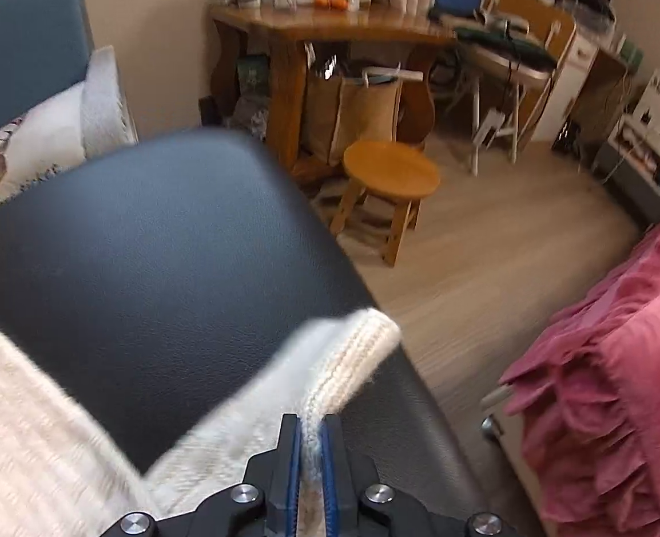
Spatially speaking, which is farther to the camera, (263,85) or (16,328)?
(263,85)

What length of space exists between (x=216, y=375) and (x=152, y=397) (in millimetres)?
44

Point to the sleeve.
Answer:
(352,354)

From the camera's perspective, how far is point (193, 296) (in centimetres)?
23.3

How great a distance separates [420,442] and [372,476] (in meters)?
0.127

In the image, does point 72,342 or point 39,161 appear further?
point 39,161

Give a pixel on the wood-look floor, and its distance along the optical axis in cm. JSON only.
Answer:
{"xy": [477, 274], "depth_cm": 93.7}

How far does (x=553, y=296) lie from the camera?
94.0 centimetres

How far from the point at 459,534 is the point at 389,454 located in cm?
13.5

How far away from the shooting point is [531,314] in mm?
883

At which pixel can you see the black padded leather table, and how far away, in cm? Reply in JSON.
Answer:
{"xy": [134, 251], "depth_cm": 25.3}

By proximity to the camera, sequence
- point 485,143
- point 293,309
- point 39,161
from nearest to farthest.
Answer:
point 293,309 → point 39,161 → point 485,143

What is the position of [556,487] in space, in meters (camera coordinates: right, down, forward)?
(0.342, 0.296, 0.357)

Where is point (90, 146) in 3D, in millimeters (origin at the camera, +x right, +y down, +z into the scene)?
(-325, -187, 387)

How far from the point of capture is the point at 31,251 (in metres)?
0.246

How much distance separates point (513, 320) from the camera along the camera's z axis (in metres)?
0.857

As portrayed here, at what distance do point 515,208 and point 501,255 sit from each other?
297mm

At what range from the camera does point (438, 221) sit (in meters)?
1.046

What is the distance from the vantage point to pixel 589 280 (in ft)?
3.372

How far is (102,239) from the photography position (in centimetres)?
25.9
